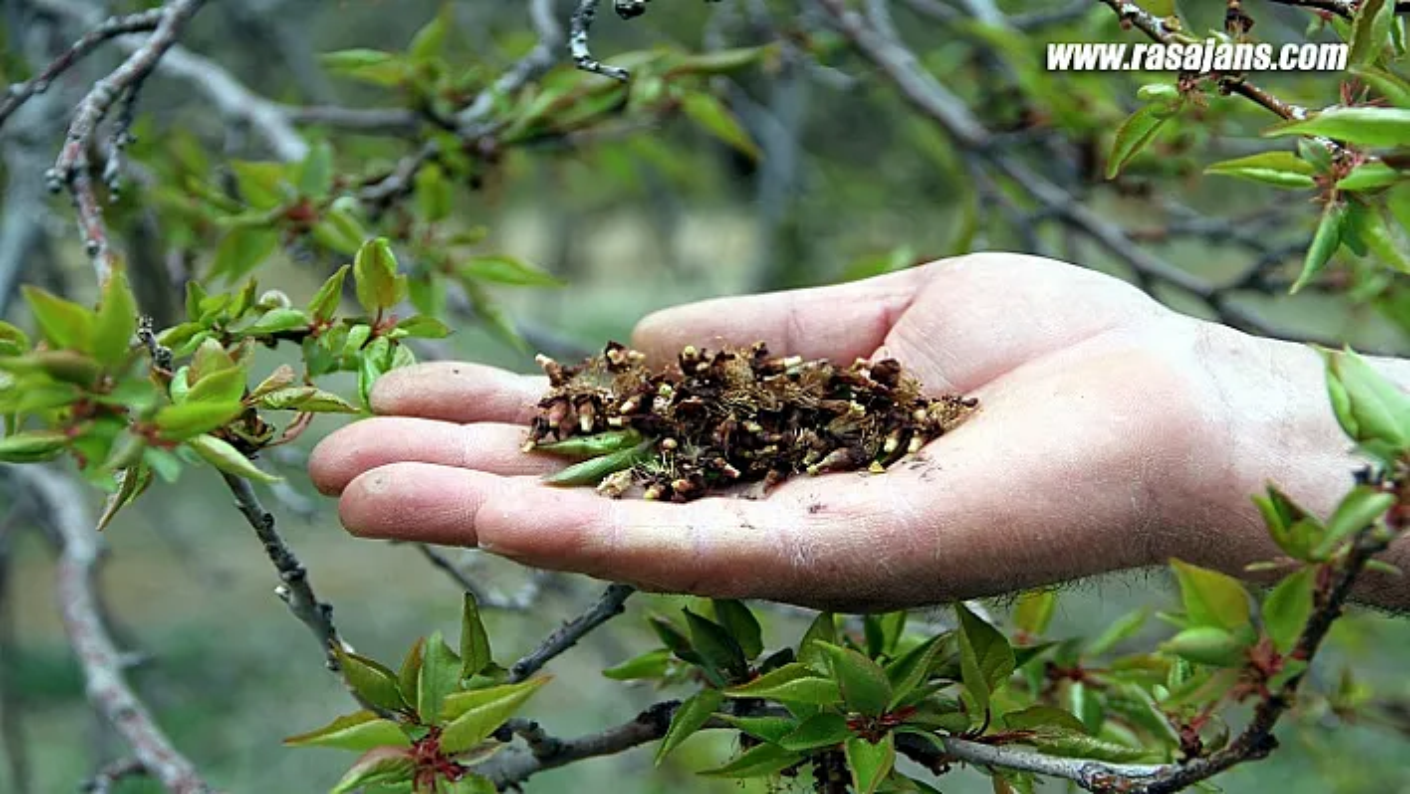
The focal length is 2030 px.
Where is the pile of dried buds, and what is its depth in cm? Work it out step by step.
Pixel: (727, 418)
Edge pixels: (532, 426), (974, 406)
Apparent size = sqrt((974 - 532)^2 + (426 - 406)^2) = 442 px
Real size ≈ 7.8 cm
Depth = focal length * real size / apparent size = 2030 * 7.8 / 442 = 35.8 cm
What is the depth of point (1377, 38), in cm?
29.3
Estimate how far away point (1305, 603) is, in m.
0.251
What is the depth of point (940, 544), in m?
0.319
